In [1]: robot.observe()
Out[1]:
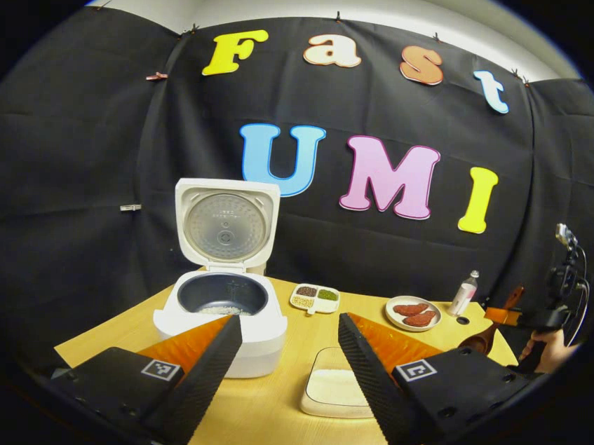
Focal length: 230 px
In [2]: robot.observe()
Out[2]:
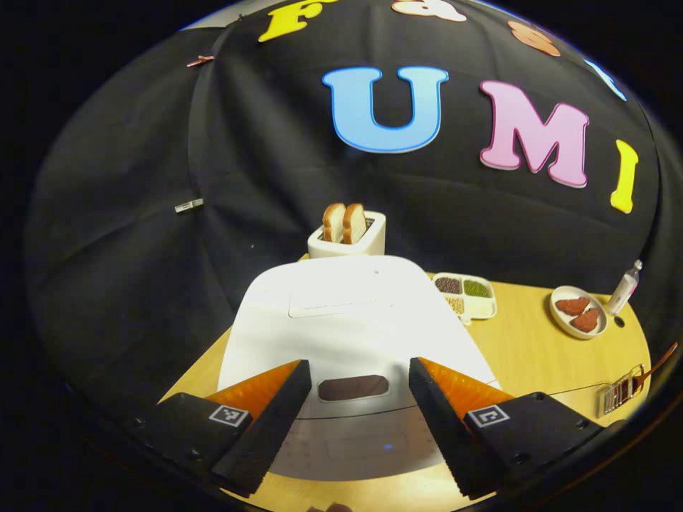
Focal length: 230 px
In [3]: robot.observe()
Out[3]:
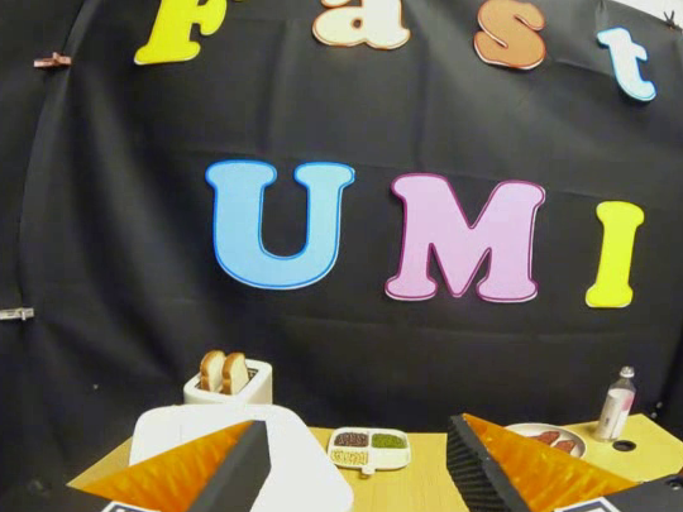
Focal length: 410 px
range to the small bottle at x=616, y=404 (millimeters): 635
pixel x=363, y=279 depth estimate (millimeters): 870
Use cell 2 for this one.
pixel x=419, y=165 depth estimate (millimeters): 512
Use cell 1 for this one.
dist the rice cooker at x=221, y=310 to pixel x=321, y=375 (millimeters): 314
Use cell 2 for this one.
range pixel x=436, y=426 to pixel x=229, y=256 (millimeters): 857
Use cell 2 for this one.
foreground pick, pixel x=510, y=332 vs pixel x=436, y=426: pixel x=436, y=426
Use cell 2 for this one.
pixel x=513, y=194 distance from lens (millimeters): 452
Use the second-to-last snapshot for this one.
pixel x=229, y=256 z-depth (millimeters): 785
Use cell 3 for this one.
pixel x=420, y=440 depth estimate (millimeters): 772
